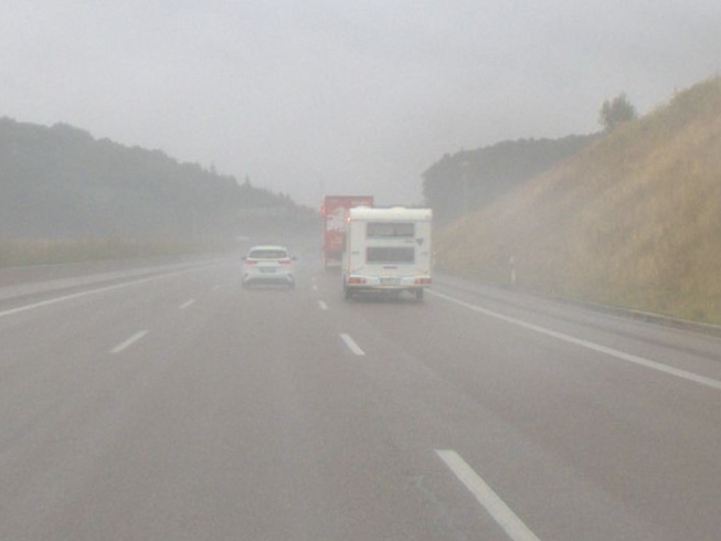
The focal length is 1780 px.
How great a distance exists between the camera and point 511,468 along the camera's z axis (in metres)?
12.4

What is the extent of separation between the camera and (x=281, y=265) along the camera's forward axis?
194 ft

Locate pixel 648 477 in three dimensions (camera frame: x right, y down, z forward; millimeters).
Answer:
(1944, 1331, 12164)

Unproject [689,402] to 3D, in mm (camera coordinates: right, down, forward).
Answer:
(3342, 1275, 18292)

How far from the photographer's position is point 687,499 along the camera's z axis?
36.8ft

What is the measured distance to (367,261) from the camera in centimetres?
4736

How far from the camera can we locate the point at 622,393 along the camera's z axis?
1898 centimetres

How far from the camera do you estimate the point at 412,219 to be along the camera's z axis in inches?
1869

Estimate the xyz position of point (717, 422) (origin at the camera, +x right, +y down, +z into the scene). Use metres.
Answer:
(3.17, 1.29, 16.07)

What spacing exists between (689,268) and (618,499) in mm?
42518

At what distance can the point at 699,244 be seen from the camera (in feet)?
182

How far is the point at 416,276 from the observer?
4744 cm

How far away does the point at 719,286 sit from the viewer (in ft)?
156
